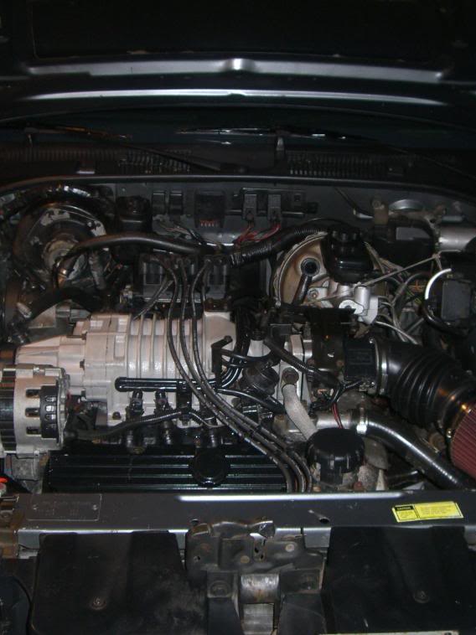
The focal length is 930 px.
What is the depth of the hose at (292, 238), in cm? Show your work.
Opposite edges: (228, 260), (335, 220)
True span ≈ 21.2 cm
Span in the image = √((335 − 228)² + (260 − 220)²) = 114 px
Distance = focal length × true span ÷ span in the image = 930 × 21.2 ÷ 114 = 172.9 cm
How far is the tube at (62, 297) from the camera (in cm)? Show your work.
Opposite edges: (21, 313), (101, 302)
True span ≈ 14.2 cm
Span in the image = √((101 − 21)² + (313 − 302)²) = 81 px
Distance = focal length × true span ÷ span in the image = 930 × 14.2 ÷ 81 = 163.0 cm
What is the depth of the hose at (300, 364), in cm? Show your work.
Opposite edges: (263, 340), (337, 386)
True span ≈ 14.0 cm
Span in the image = √((337 − 263)² + (386 − 340)²) = 87 px
Distance = focal length × true span ÷ span in the image = 930 × 14.0 ÷ 87 = 149.7 cm
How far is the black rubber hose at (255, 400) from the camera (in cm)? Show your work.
Opposite edges: (219, 388), (286, 413)
True span ≈ 11.2 cm
Span in the image = √((286 − 219)² + (413 − 388)²) = 72 px
Distance = focal length × true span ÷ span in the image = 930 × 11.2 ÷ 72 = 144.7 cm
